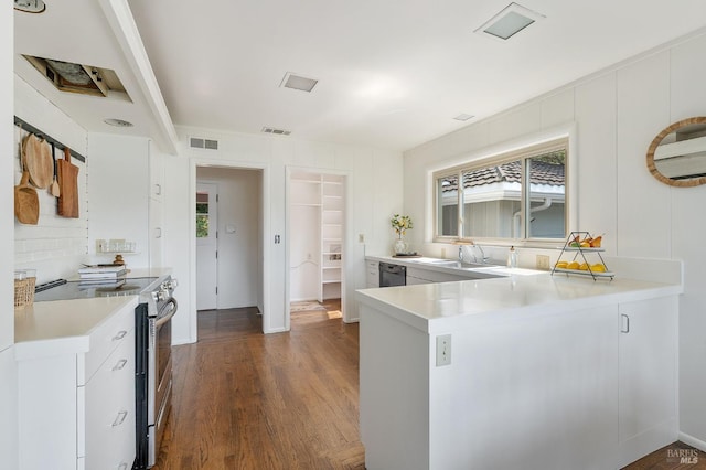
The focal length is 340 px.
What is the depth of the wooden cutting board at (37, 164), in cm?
193.8
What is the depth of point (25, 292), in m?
1.408
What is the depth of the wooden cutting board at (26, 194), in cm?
181.2
